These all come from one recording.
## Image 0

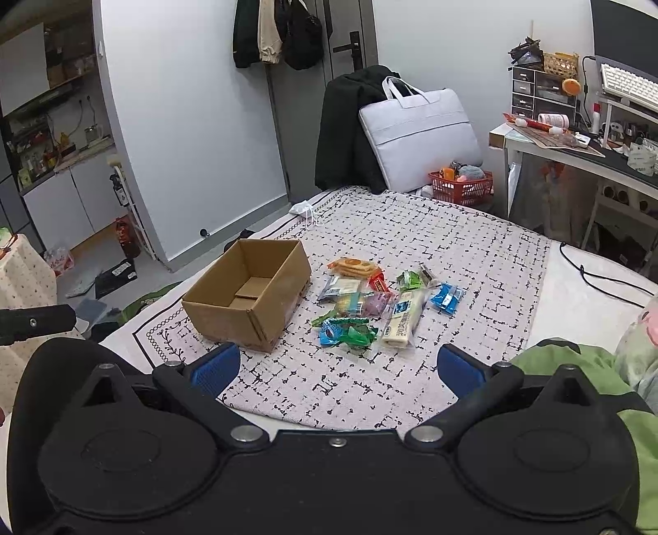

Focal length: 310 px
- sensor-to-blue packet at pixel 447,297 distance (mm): 493
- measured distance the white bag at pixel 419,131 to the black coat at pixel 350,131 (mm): 215
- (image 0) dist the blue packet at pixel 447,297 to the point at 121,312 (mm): 1542
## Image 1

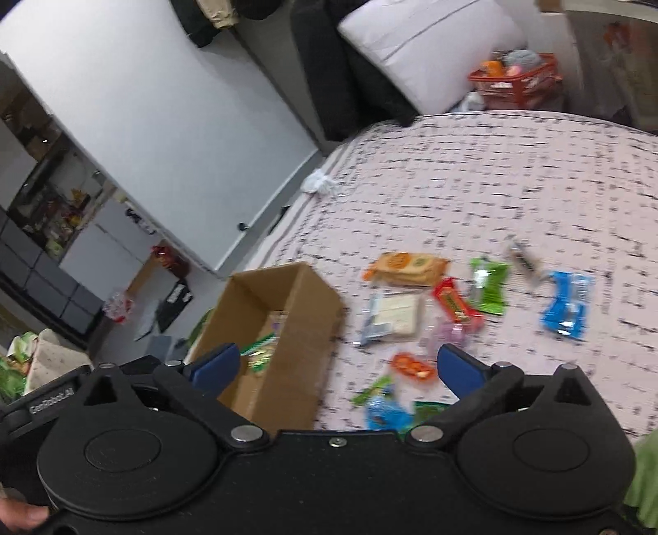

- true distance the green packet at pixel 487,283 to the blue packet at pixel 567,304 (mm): 87
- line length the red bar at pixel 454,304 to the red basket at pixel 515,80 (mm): 422
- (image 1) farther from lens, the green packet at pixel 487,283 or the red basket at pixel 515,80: red basket
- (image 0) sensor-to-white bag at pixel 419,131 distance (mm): 850
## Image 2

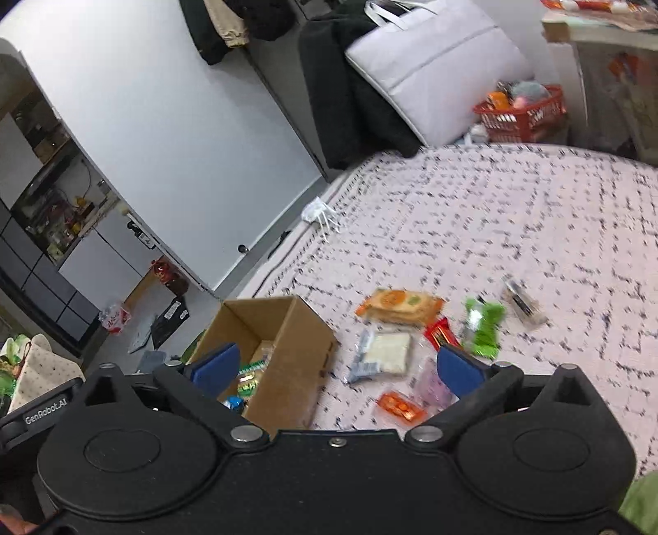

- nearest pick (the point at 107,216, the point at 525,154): point at 525,154
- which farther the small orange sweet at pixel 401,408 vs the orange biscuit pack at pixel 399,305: orange biscuit pack
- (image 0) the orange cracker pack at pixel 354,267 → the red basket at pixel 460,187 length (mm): 411
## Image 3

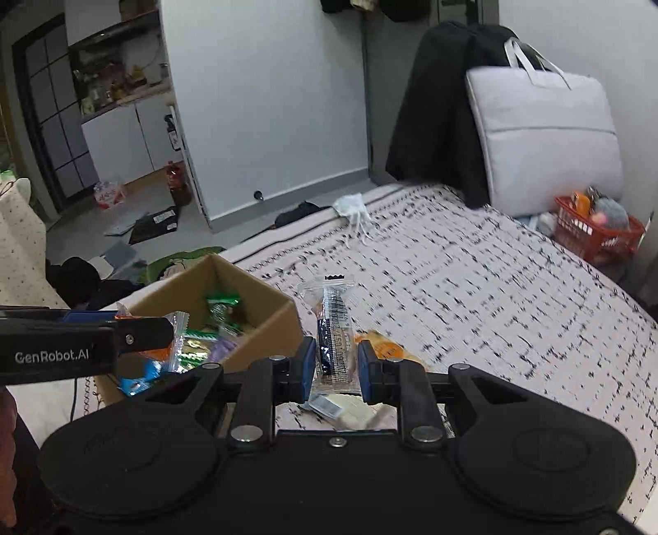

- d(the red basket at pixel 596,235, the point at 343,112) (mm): 1364
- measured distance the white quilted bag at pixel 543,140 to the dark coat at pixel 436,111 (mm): 213
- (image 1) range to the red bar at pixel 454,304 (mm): 301
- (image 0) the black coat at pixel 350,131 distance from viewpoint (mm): 843
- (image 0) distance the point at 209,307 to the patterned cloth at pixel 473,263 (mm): 503
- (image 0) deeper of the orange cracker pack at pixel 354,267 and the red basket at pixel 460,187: red basket
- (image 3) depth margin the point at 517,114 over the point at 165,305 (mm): 109
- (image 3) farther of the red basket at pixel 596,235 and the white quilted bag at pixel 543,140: white quilted bag
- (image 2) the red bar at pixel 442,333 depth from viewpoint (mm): 299
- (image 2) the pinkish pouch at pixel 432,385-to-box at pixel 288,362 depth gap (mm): 48
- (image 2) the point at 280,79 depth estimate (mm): 1315
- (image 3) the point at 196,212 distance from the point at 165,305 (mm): 1477
